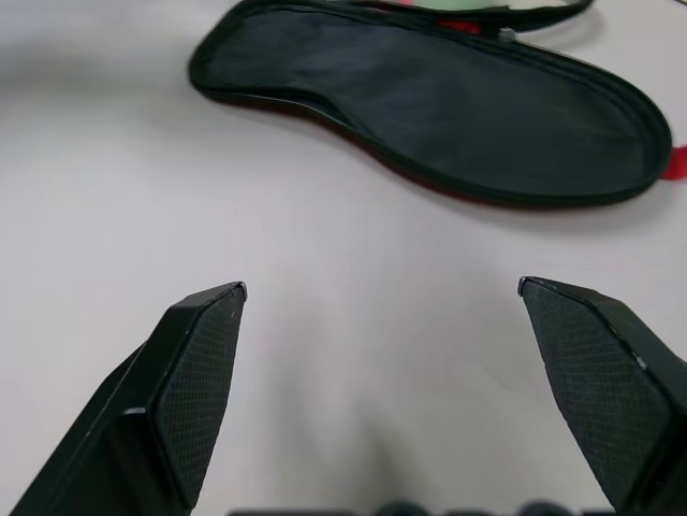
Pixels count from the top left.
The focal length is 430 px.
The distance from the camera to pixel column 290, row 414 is 13.5 cm.
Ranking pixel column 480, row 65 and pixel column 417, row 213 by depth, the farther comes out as pixel column 480, row 65.
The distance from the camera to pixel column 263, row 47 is 26.7 cm.
